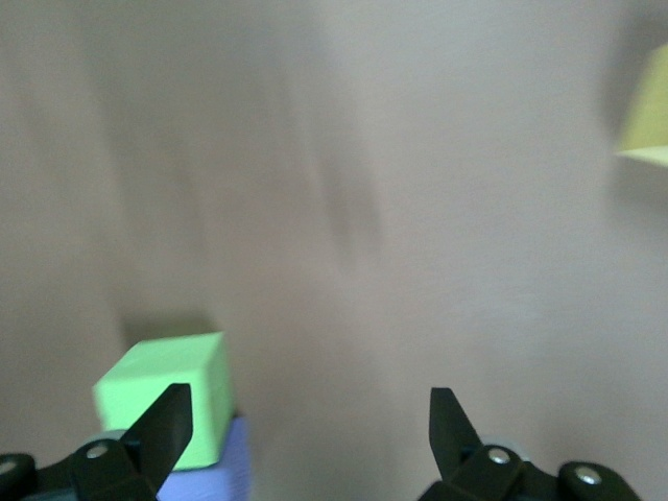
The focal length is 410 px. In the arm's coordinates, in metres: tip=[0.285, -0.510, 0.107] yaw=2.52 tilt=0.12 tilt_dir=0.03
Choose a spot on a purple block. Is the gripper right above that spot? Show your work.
Purple block: pixel (228, 473)
Spot straight below the gripper: (338, 318)
Offset right in the image ≈ -0.066 m
Offset up in the image ≈ -0.084 m
Image right, in the arm's axes = (cos(yaw), sin(yaw)) = (cos(2.52), sin(2.52)) = (-0.813, 0.582)
Image up, in the arm's axes = (-sin(yaw), cos(yaw)) = (-0.582, -0.813)
Move = offset right × image right + offset up × image up = -0.066 × (-0.813, 0.582) + (-0.084) × (-0.582, -0.813) = (0.103, 0.030) m
Goal = tip + move = (0.285, -0.510) + (0.103, 0.030) = (0.388, -0.480) m
Distance to move = √(0.103² + 0.030²) = 0.107 m
Lined up (within 0.02 m)? 0.107 ≥ 0.02, so no
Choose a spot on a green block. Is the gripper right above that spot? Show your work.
Green block: pixel (142, 389)
Spot straight below the gripper: (338, 318)
Offset right in the image ≈ -0.107 m
Offset up in the image ≈ -0.022 m
Image right, in the arm's axes = (cos(yaw), sin(yaw)) = (cos(2.52), sin(2.52)) = (-0.813, 0.582)
Image up, in the arm's axes = (-sin(yaw), cos(yaw)) = (-0.582, -0.813)
Move = offset right × image right + offset up × image up = -0.107 × (-0.813, 0.582) + (-0.022) × (-0.582, -0.813) = (0.100, -0.044) m
Goal = tip + move = (0.285, -0.510) + (0.100, -0.044) = (0.385, -0.554) m
Distance to move = √(0.100² + (-0.044)²) = 0.109 m
Lined up (within 0.02 m)? 0.109 ≥ 0.02, so no
